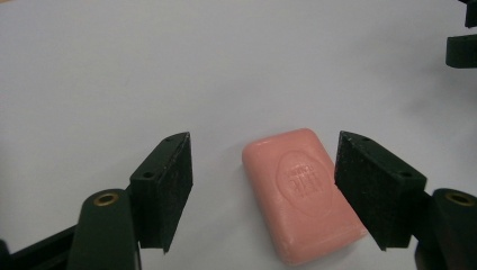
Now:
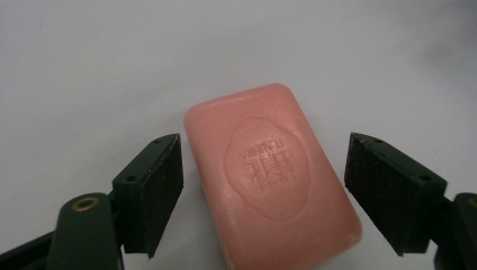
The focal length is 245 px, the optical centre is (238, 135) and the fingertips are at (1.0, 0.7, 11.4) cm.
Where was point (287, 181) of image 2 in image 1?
[318, 192]
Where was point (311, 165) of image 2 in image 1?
[332, 182]
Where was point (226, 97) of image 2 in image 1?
[272, 136]
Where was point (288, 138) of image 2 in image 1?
[316, 165]
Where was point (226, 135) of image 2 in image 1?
[275, 161]
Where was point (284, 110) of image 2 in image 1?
[312, 146]
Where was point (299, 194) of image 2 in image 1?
[326, 200]
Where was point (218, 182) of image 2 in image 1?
[273, 192]
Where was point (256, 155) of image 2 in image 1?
[296, 175]
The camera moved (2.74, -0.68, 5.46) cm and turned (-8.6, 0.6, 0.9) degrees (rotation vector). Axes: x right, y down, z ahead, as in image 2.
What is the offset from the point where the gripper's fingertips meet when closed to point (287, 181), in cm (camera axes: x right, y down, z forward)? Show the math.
Match in image 1: (318, 192)
Lens distortion: small
Without the rotation = (318, 192) rotated by (8.6, -0.6, -0.9) degrees = (314, 153)
Shift in y = 153 - 181 = -28 px
Pixels from centre = 153 - 135 = 18 px
Depth = (focal length × move down - pixels from centre × move ahead) / shift = (245 × (-0.68) - 18 × 5.46) / (-28) = (-166.6 - 98.28) / (-28) = -264.88 / (-28) = 9.5 cm
Right of the camera = (x - centre x) × depth / focal length = (287 - 238) × 9.5 / 245 = 1.9 cm
Down from the camera = (y - centre y) × depth / focal length = (181 - 135) × 9.5 / 245 = 1.8 cm
From the fingertips = (right, down, depth) - fingertips = (1.9, 1.8, 9.5) - (1.0, 0.7, 11.4) = (0.9, 1.1, -1.9) cm
Between the fingers? yes
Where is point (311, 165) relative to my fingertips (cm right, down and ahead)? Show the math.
Match in image 1: (332, 182)
Lens distortion: small
Without the rotation = (332, 182) rotated by (8.6, -0.6, -0.9) degrees = (328, 143)
Shift in y = 143 - 165 = -22 px
Pixels from centre = 143 - 135 = 8 px
Depth = (focal length × move down - pixels from centre × move ahead) / shift = (245 × (-0.68) - 8 × 5.46) / (-22) = (-166.6 - 43.68) / (-22) = -210.28 / (-22) = 9.6 cm
Right of the camera = (x - centre x) × depth / focal length = (311 - 238) × 9.6 / 245 = 2.9 cm
Down from the camera = (y - centre y) × depth / focal length = (165 - 135) × 9.6 / 245 = 1.2 cm
From the fingertips = (right, down, depth) - fingertips = (2.9, 1.2, 9.6) - (1.0, 0.7, 11.4) = (1.9, 0.5, -1.8) cm
Between the fingers? yes
